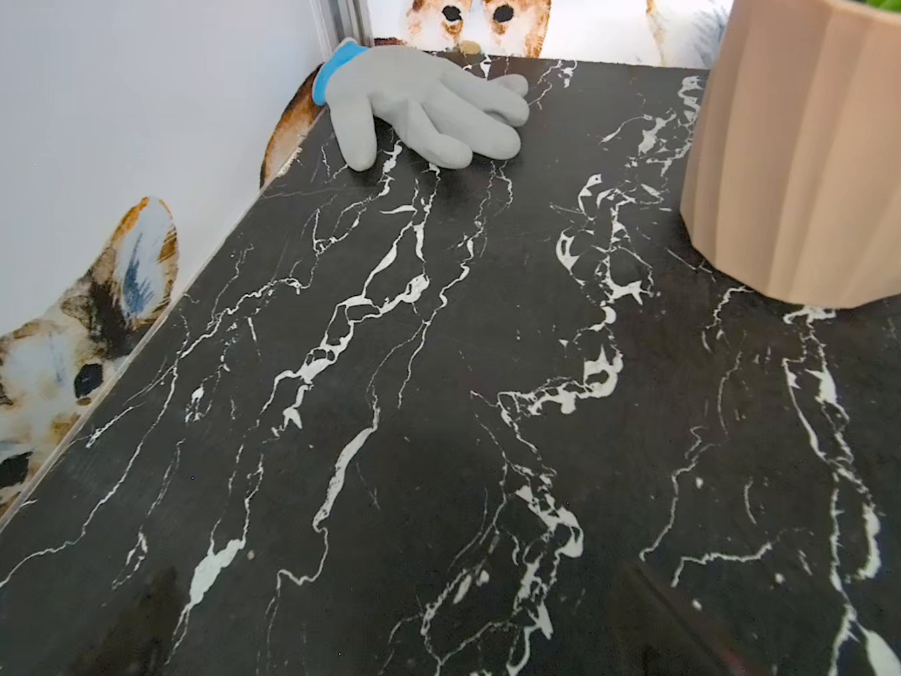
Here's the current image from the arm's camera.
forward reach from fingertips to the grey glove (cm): 27.5
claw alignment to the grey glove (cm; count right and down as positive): (3.0, -7.8)
